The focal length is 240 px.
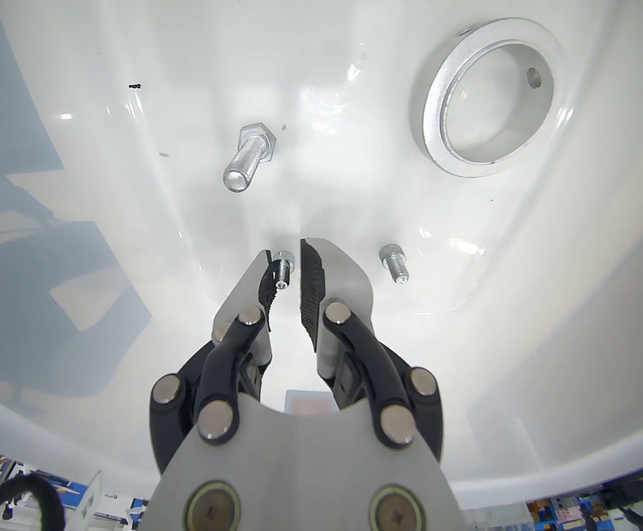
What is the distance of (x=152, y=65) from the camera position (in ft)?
0.269

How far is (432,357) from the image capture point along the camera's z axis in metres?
0.205

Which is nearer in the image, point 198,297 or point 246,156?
point 246,156

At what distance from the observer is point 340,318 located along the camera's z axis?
8.3cm

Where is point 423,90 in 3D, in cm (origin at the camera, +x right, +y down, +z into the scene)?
(4.3, -6.2, 8.5)

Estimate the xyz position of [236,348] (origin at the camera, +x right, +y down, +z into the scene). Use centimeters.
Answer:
(-2.3, 2.8, 7.5)

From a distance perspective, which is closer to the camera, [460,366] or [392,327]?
[392,327]

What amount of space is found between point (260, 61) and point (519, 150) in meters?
0.099

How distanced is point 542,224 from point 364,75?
12.0 centimetres

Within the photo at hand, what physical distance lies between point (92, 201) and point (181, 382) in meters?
0.108

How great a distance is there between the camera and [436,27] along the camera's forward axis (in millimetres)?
72

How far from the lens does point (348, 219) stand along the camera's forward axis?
0.121 m

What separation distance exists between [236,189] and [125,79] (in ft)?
0.224

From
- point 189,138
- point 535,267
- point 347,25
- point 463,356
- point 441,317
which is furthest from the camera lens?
point 463,356

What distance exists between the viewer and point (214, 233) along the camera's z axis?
12.9 centimetres

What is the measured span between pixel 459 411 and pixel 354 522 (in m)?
0.328

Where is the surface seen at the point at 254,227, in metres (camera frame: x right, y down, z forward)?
(-0.028, -0.016, 0.126)

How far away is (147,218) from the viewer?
12.4 centimetres

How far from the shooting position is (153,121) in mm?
95

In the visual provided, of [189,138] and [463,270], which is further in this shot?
[463,270]

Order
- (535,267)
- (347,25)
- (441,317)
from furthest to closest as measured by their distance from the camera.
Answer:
(441,317), (535,267), (347,25)

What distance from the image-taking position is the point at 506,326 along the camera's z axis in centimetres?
17.5

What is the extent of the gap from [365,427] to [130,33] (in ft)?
0.462
